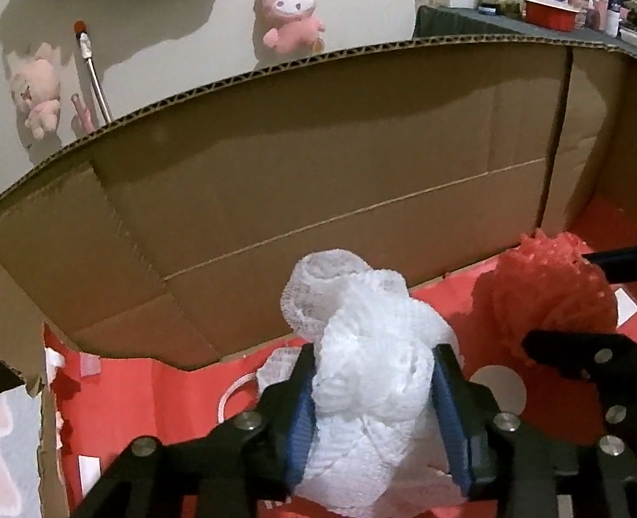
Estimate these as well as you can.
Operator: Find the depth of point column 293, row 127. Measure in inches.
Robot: ~4.8in
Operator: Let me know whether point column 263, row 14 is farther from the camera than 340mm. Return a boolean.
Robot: True
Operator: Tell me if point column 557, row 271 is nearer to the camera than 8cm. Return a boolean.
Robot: False
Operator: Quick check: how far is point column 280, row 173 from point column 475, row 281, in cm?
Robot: ~13.5cm
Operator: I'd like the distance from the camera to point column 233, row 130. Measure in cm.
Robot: ~11.7cm
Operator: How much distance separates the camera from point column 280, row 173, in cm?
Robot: ~13.3cm
